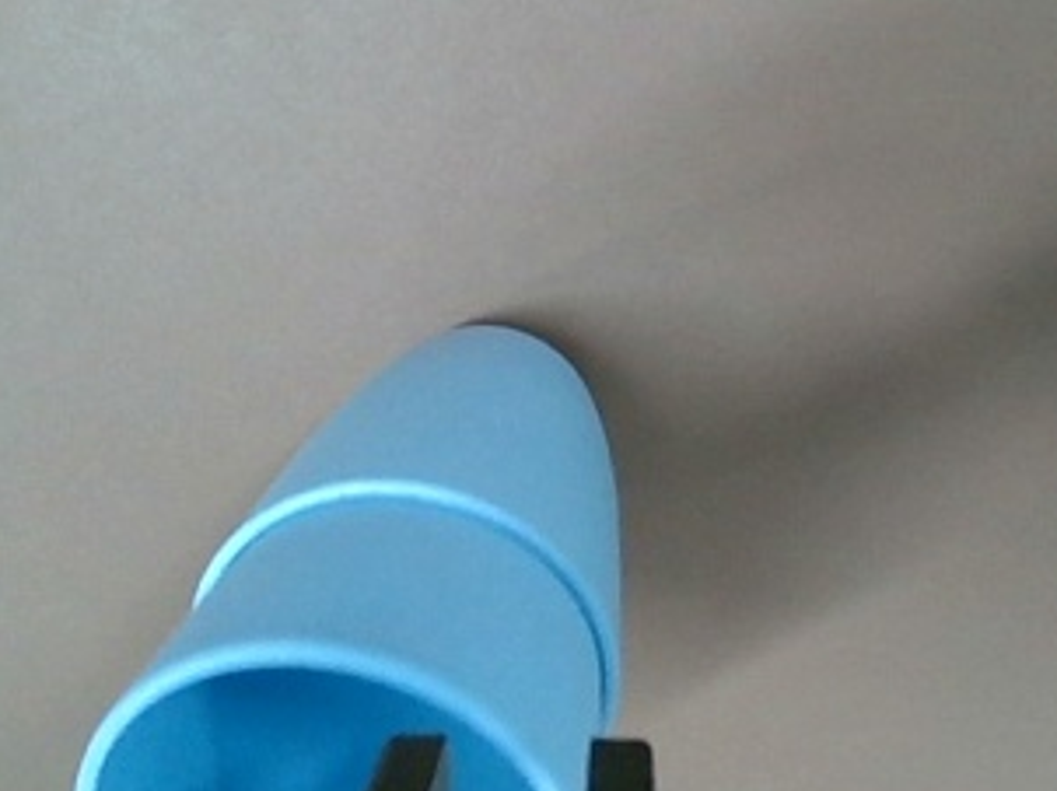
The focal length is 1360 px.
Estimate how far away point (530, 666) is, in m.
0.179
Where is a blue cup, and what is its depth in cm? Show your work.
Location: (432, 575)
Edge pixels: (195, 600), (605, 730)
Size in the image = √((605 - 195)² + (730 - 600)²) = 430 px
True size ≈ 6.0 cm
Depth = focal length · true size / size in the image = 1360 · 6.0 / 430 = 19.0 cm
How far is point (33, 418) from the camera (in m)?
0.355
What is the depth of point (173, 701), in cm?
20.2
